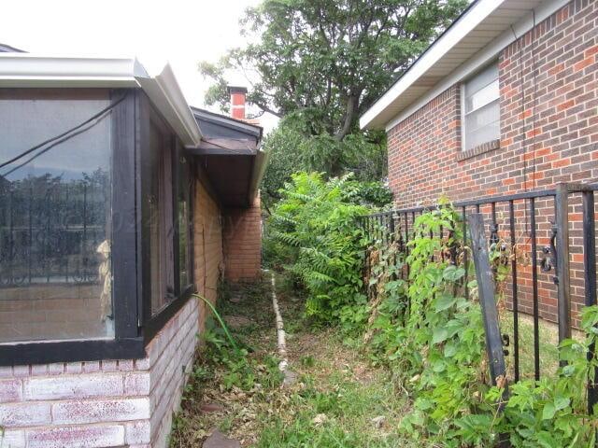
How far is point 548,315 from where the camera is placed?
4.04m

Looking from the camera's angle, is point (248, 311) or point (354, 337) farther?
point (248, 311)

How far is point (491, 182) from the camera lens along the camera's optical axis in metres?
5.09

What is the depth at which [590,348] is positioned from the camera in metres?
1.65

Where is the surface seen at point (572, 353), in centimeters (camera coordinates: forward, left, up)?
(160, -100, -47)

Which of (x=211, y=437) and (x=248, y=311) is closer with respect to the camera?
(x=211, y=437)

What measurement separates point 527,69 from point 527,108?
1.30ft

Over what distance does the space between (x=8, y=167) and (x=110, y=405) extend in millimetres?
1272

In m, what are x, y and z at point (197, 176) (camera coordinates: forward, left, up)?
(4.68, 1.09, 0.51)

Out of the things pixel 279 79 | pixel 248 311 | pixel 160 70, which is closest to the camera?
pixel 160 70

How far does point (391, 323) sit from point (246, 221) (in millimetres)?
7465

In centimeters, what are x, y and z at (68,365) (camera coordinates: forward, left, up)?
(214, 113, -69)

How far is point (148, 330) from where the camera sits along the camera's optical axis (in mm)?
2279

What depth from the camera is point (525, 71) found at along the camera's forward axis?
4.49 m

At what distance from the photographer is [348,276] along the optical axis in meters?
5.09

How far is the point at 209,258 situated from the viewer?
5961 mm

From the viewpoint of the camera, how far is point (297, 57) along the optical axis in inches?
746

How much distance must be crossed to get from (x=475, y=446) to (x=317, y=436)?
102cm

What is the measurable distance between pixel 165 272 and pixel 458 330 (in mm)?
1926

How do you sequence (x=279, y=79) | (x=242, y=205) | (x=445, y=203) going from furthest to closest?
(x=279, y=79) > (x=242, y=205) > (x=445, y=203)

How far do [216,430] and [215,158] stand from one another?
2706 millimetres

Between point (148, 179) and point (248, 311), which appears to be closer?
point (148, 179)

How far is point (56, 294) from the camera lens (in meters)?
2.18
